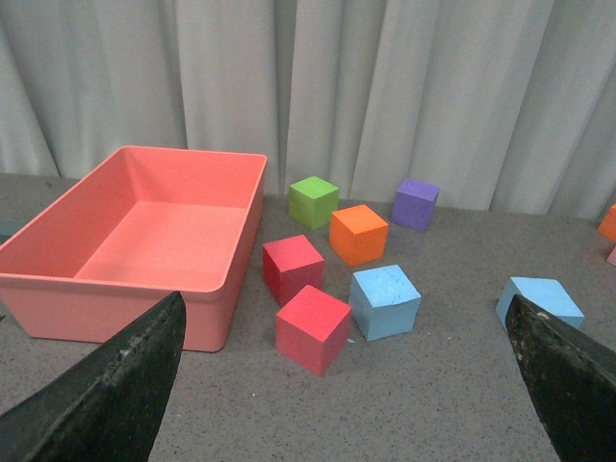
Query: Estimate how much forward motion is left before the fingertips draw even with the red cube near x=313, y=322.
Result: 219 mm.
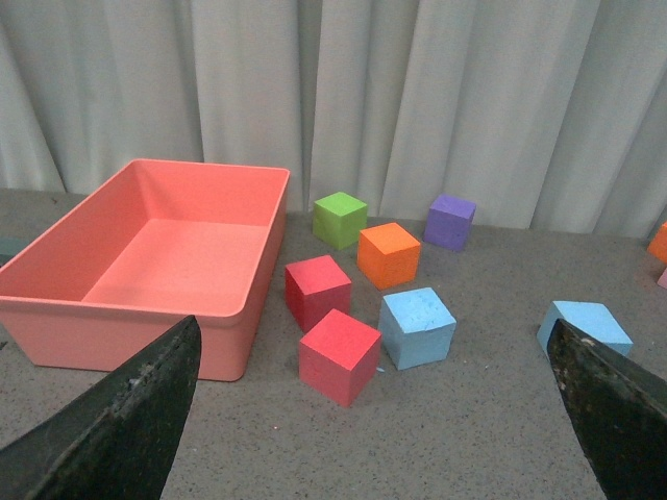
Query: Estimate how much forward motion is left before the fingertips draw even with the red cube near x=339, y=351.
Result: 217 mm.
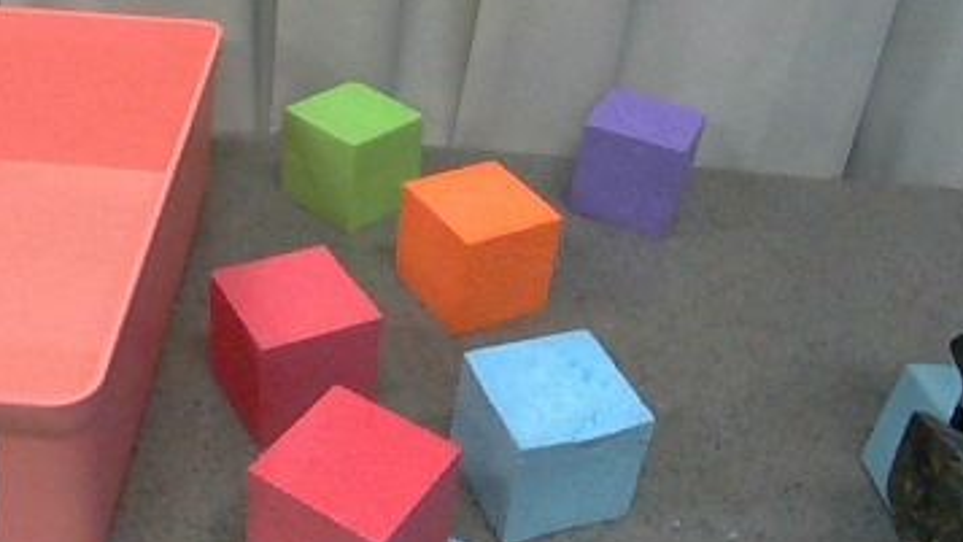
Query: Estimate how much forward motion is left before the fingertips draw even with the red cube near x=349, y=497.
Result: 215 mm.
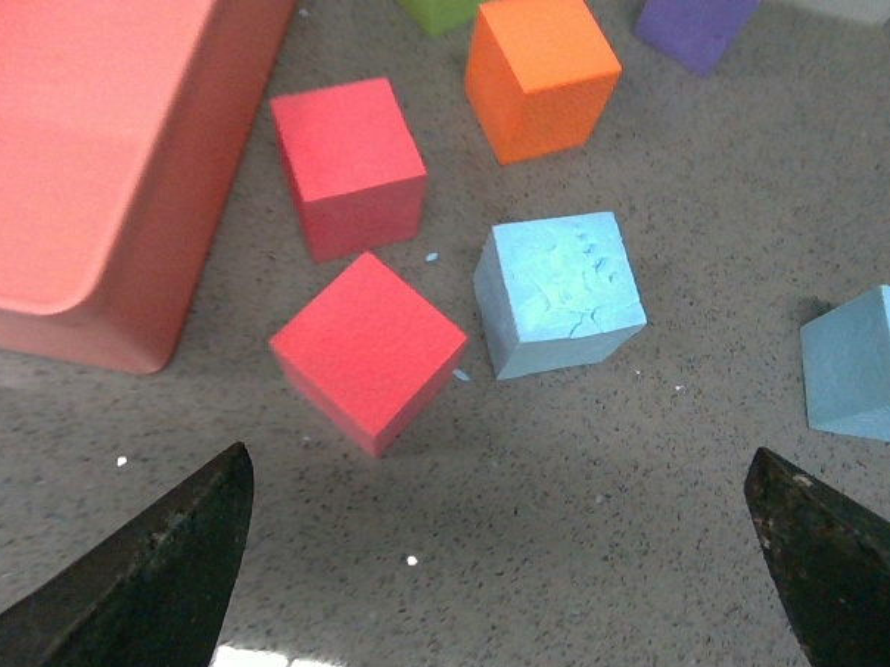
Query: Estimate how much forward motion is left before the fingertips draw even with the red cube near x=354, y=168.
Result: 202 mm.
